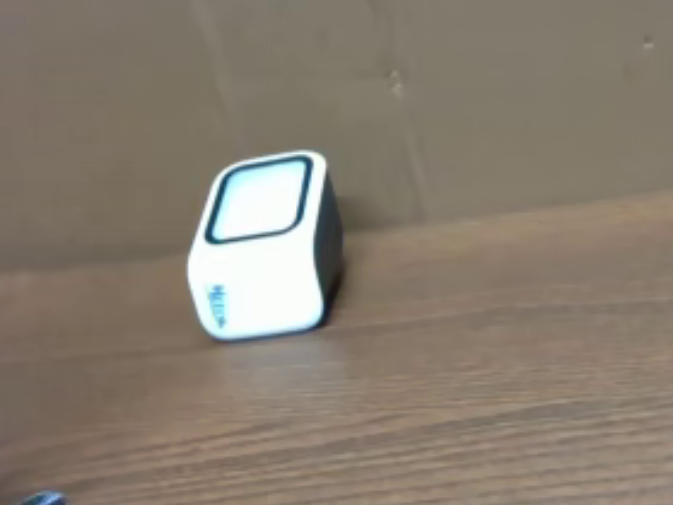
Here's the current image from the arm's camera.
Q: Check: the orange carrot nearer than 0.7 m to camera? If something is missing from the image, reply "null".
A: null
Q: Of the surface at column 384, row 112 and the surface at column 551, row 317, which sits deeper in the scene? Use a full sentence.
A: Looking at the surface at column 384, row 112 and the surface at column 551, row 317, the one further back is the surface at column 384, row 112.
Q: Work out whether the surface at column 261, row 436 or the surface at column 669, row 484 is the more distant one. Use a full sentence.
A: In this photo, of the surface at column 261, row 436 and the surface at column 669, row 484, the more distant one is the surface at column 261, row 436.
